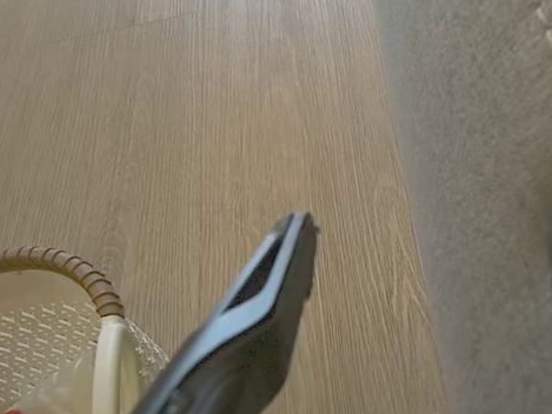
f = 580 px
Is the point at (x=167, y=252) nearer to the point the photo was taken from than the point at (x=117, y=55)? Return JSON. Answer: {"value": true}
Tell me the distance from the viewpoint to the point at (x=287, y=14). Report lengths in m. Return JSON. Answer: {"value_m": 0.607}
What is the distance between the camera and the point at (x=511, y=202), in m? Return JSON. Answer: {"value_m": 0.110}
depth of the point at (x=372, y=93)
Report lengths in m. Return JSON. Answer: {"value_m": 0.524}
How far is the point at (x=381, y=346) from where the picture was taken, in m? Return JSON. Answer: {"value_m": 0.416}
How far is the point at (x=167, y=252) from the point at (x=330, y=114), in m? Return JSON. Answer: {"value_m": 0.175}
how far apart the point at (x=381, y=346) and the point at (x=117, y=55)
Report lengths in m. Return JSON. Answer: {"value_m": 0.415}
Are the camera and the point at (x=330, y=114) separated by more than 1 m? Return JSON. Answer: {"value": false}
